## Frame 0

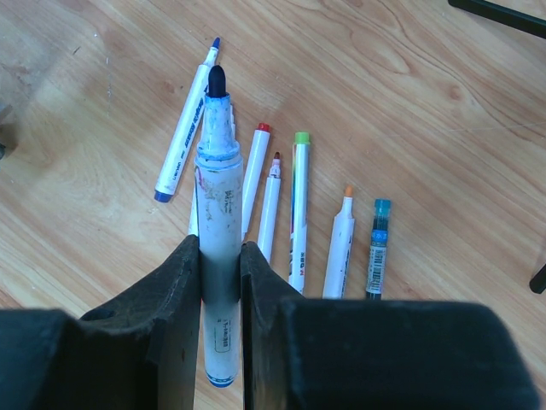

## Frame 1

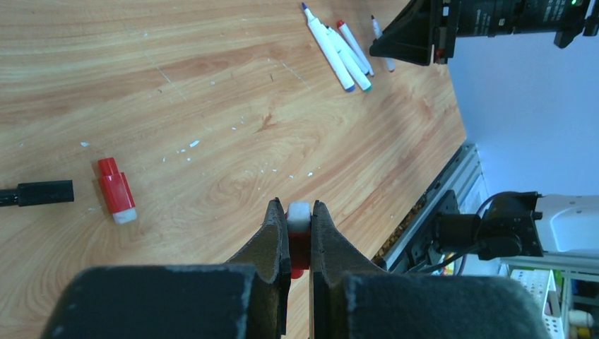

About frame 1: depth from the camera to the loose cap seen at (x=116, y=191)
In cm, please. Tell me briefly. Roughly 18.5 centimetres.
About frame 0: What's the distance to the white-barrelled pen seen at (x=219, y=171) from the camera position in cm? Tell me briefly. I'd say 10.4 centimetres.
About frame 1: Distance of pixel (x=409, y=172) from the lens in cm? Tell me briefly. Its depth is about 46.7 centimetres.
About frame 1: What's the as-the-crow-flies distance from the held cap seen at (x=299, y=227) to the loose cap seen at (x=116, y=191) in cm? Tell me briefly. Estimated: 13.5 centimetres.
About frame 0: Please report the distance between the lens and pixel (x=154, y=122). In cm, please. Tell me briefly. It's roughly 24.2 centimetres from the lens.
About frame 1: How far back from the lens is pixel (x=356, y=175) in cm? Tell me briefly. Estimated at 37.1 centimetres.
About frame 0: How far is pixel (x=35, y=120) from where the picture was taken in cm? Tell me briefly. 24.2 centimetres from the camera.
